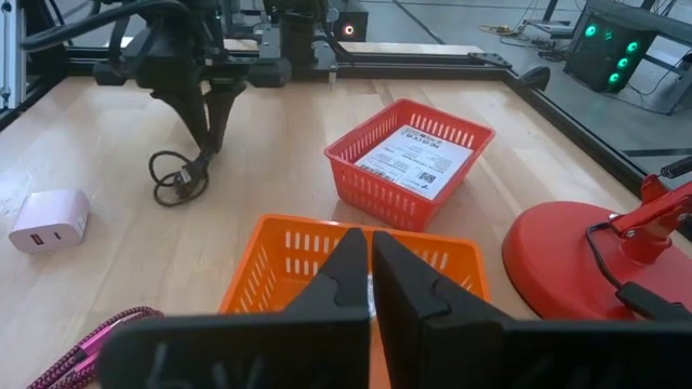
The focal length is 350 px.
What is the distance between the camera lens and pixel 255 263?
0.235 metres

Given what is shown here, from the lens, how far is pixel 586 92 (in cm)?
297.2

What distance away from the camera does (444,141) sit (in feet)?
1.290

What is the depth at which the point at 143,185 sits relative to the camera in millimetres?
354

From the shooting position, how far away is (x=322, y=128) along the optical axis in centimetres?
46.6

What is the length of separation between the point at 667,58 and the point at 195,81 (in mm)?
3919

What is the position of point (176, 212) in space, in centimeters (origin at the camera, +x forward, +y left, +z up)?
(32.8, 15.7, -1.7)

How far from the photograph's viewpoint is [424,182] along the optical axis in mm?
333

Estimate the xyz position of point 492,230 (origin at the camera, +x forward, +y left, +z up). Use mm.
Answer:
(341, -143, -35)

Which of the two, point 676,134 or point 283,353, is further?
point 676,134

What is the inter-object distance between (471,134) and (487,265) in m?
0.149

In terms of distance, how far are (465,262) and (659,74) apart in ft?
12.585

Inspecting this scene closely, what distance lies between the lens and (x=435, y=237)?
251 mm

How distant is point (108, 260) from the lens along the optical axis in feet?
0.921

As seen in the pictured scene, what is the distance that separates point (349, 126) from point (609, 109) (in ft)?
10.291

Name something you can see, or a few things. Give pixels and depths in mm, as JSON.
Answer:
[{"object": "orange basket", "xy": [283, 254], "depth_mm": 266}, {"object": "white printed card", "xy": [413, 157], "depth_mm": 364}]

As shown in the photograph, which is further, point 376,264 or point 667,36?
point 667,36

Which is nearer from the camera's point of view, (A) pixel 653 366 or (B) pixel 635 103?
(A) pixel 653 366
